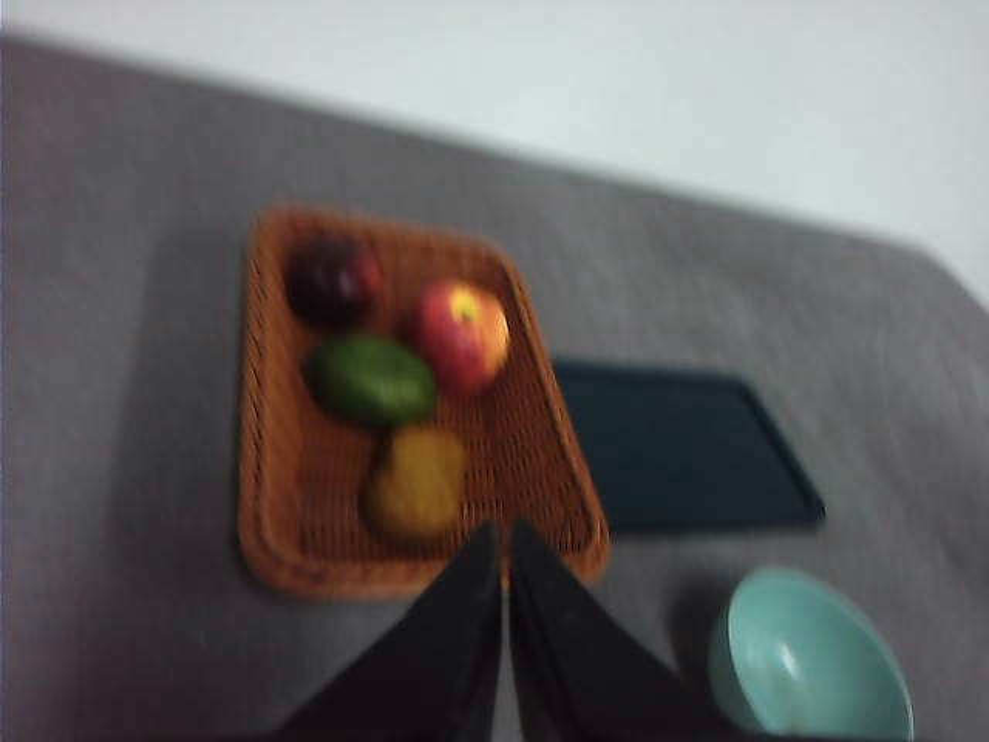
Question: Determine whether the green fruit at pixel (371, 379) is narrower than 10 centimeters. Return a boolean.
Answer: True

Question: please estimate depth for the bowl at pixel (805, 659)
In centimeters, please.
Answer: The camera is 45.1 centimeters from the bowl at pixel (805, 659).

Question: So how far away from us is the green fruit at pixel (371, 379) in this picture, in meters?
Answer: Estimated at 0.418 meters.

